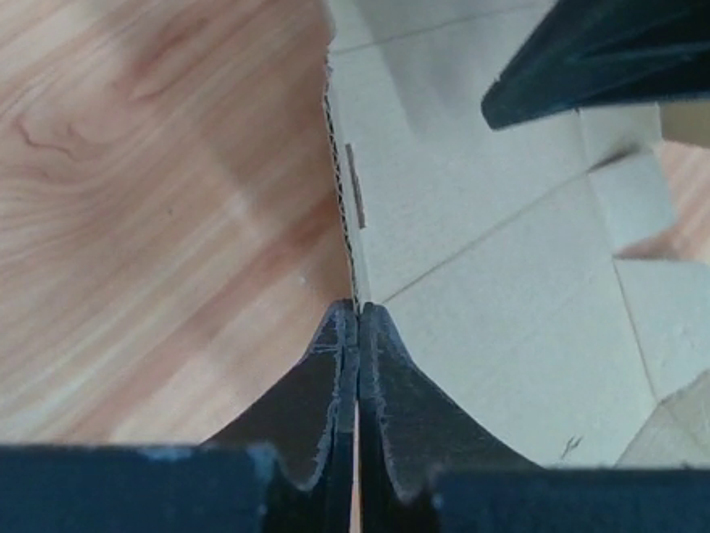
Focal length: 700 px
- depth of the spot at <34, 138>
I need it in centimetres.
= 27.3
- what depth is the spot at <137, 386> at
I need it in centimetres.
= 29.1
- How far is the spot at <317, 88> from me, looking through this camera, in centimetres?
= 31.5
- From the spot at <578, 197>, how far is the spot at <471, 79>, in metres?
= 0.099
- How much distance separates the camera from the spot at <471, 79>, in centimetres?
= 28.5
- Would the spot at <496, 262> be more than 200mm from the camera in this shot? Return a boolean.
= true
